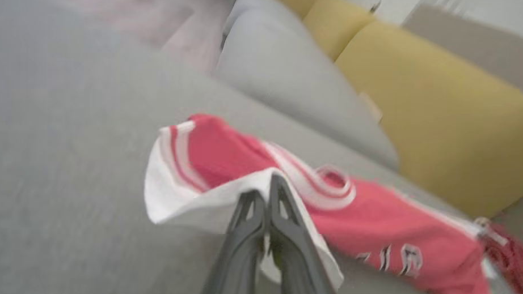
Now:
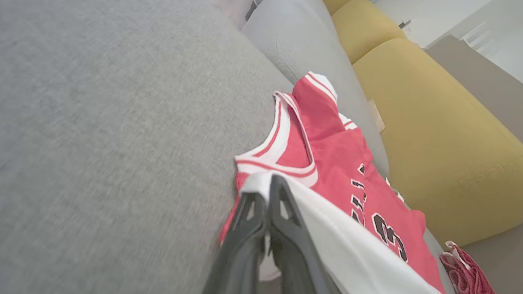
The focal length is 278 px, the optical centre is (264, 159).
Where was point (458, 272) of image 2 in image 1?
[496, 249]
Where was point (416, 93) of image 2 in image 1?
[404, 72]
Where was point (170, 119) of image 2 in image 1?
[137, 205]
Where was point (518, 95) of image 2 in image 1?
[508, 44]
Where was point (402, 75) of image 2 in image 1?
[386, 59]
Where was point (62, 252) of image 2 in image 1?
out of view
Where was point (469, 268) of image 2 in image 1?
[507, 242]
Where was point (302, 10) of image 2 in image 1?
[269, 27]
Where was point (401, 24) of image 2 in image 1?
[372, 8]
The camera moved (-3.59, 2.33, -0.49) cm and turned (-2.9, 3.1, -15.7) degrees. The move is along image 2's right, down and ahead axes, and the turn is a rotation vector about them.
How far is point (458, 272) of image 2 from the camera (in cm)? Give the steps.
Same point in image 1: (496, 249)
Lens distortion: too large to triangulate
Depth ≈ 51.3 cm
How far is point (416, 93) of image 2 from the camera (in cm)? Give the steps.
Same point in image 1: (404, 72)
Lens distortion: small
Without the rotation = (404, 72) rotated by (2.9, -3.1, 15.7) degrees = (407, 98)
Shift in x = 407 - 416 = -9 px, too small to triangulate
Depth ≈ 109.5 cm
